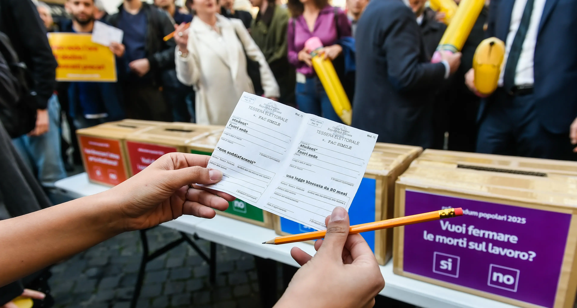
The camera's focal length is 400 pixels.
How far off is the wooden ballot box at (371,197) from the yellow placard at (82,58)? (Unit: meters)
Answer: 2.29 metres
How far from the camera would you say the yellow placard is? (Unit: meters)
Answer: 2.68 metres
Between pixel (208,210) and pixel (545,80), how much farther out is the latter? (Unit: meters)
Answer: 0.59 metres
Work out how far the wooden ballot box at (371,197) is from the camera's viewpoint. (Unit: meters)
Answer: 1.30 metres
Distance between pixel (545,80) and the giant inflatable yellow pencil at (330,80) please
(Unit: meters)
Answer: 1.09 metres
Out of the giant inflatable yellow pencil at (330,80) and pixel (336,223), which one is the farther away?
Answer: The giant inflatable yellow pencil at (330,80)
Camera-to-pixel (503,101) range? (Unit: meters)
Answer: 1.95 metres
